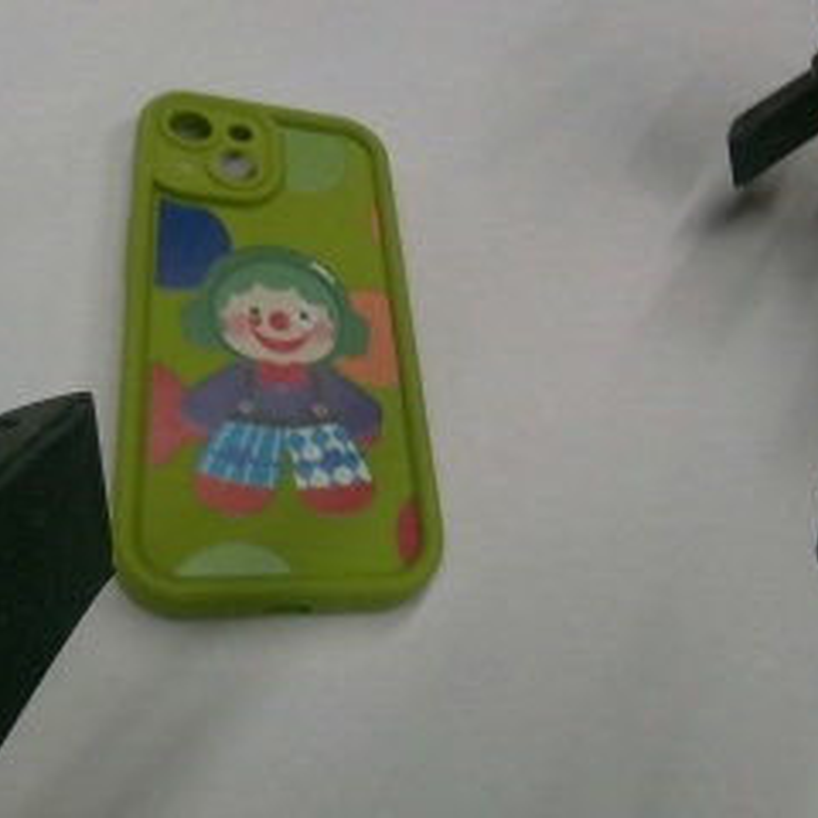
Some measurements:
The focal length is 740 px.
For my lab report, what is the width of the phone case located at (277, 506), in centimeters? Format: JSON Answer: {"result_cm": 7.4}
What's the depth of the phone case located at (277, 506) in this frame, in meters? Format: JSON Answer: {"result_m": 0.171}
